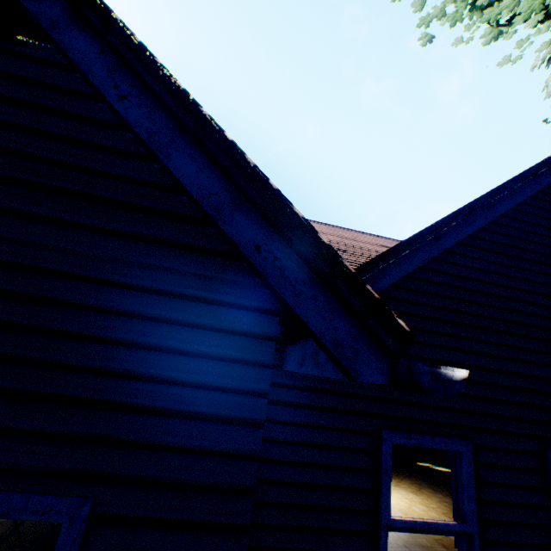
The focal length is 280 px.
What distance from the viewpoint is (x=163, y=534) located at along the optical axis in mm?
1390

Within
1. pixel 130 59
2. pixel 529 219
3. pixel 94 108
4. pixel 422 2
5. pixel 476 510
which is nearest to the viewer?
pixel 130 59

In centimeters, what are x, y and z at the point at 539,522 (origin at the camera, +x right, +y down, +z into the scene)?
(276, 258, 288)

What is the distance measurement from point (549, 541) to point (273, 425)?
3.14 metres

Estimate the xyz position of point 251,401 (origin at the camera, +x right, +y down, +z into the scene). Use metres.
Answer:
(-0.14, 0.75, 1.64)

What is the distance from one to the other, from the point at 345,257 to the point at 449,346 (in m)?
2.78

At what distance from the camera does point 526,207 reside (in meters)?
4.21

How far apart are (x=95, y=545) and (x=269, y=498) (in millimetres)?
1590

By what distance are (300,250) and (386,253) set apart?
1.89m

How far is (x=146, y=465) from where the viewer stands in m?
1.46

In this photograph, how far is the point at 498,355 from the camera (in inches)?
133

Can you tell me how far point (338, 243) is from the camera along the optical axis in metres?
6.97

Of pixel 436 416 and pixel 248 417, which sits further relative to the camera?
pixel 436 416

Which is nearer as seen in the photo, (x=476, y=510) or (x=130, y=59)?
(x=130, y=59)

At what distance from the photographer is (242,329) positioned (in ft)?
5.75

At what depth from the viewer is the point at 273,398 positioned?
2.74m

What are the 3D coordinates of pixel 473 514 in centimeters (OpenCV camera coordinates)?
(197, 237, 274)

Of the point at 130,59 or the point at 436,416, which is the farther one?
the point at 436,416

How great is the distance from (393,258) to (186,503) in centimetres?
263

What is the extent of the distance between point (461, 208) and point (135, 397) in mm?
3761

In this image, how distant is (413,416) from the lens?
2953 mm

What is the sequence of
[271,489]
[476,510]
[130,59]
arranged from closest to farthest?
1. [130,59]
2. [271,489]
3. [476,510]

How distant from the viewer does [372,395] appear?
2.93m
